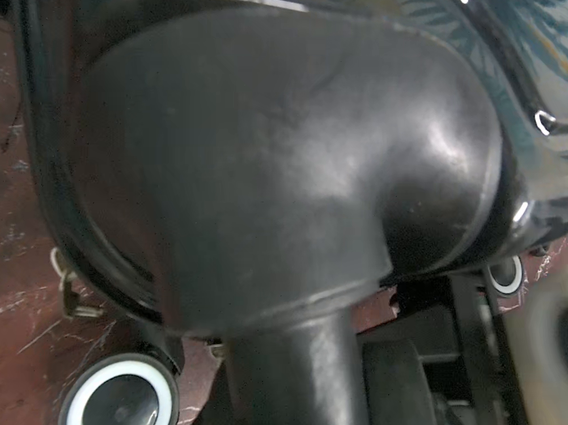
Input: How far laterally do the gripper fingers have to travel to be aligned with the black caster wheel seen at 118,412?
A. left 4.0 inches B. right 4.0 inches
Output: A
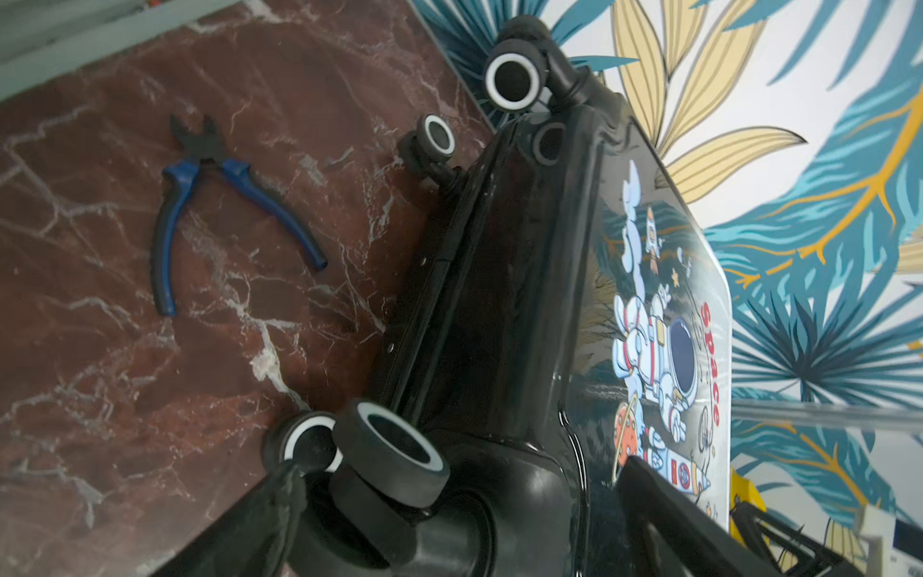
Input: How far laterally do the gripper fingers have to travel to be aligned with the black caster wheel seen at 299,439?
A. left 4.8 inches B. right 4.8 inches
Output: A
